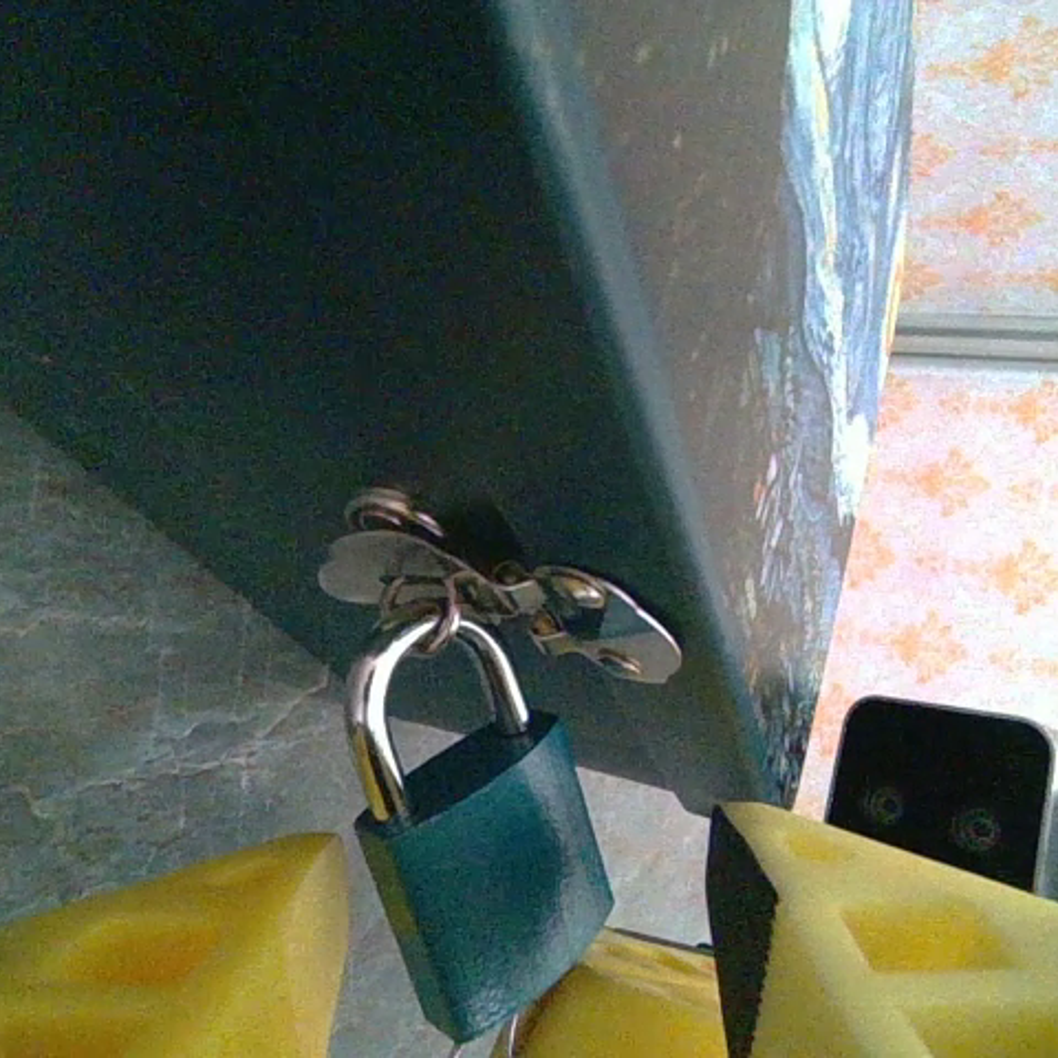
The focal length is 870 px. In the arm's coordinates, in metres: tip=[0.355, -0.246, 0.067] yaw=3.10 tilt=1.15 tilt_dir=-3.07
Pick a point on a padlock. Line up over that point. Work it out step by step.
Padlock: at (481, 871)
Spot straight below the gripper: (524, 852)
Error right in the image: about -0.007 m
Error up in the image: about 0.002 m
Image right, in the arm's axes = (cos(yaw), sin(yaw)) = (cos(3.10), sin(3.10)) = (-0.999, 0.042)
Image up, in the arm's axes = (-sin(yaw), cos(yaw)) = (-0.042, -0.999)
Move = error right * image right + error up * image up = -0.007 * (-0.999, 0.042) + 0.002 * (-0.042, -0.999) = (0.007, -0.002) m
Target = tip + move = (0.355, -0.246) + (0.007, -0.002) = (0.362, -0.248) m
Length of the move = sqrt(0.007^2 + (-0.002)^2) = 0.007 m
Lined up before moving (within 0.02 m)? 0.007 < 0.02, so yes
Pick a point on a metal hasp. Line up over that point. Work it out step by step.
Metal hasp: at (547, 607)
Spot straight below the gripper: (524, 852)
Error right in the image: about 0.003 m
Error up in the image: about 0.027 m
Image right, in the arm's axes = (cos(yaw), sin(yaw)) = (cos(3.10), sin(3.10)) = (-0.999, 0.042)
Image up, in the arm's axes = (-sin(yaw), cos(yaw)) = (-0.042, -0.999)
Move = error right * image right + error up * image up = 0.003 * (-0.999, 0.042) + 0.027 * (-0.042, -0.999) = (-0.004, -0.027) m
Target = tip + move = (0.355, -0.246) + (-0.004, -0.027) = (0.351, -0.273) m
Length of the move = sqrt((-0.004)^2 + (-0.027)^2) = 0.027 m
Lined up before moving (within 0.02 m)? 0.027 >= 0.02, so no
